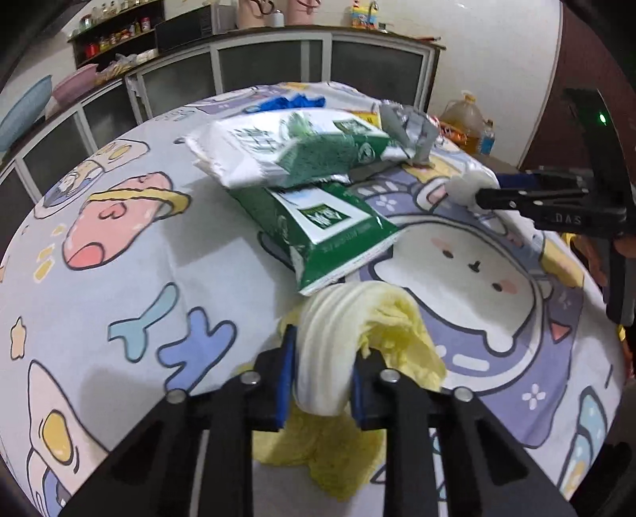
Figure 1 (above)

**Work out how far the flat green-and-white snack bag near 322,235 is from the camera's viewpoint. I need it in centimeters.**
13.5 cm

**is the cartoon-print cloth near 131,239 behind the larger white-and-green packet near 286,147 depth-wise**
yep

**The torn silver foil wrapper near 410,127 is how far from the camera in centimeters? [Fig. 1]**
18.7 cm

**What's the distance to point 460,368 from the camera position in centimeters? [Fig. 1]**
12.0 cm

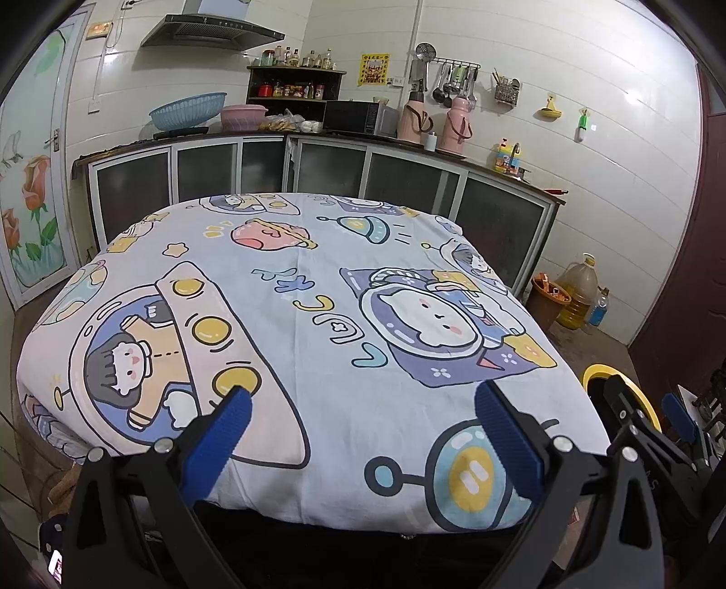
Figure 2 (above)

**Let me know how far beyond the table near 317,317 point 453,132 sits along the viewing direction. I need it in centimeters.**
110.0 cm

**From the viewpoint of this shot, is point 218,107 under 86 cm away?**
nope

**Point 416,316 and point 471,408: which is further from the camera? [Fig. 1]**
point 416,316

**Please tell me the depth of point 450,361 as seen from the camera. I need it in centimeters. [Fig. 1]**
12.4 cm

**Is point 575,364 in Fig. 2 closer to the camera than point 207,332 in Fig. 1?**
nope

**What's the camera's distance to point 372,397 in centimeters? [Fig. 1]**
7.2 cm

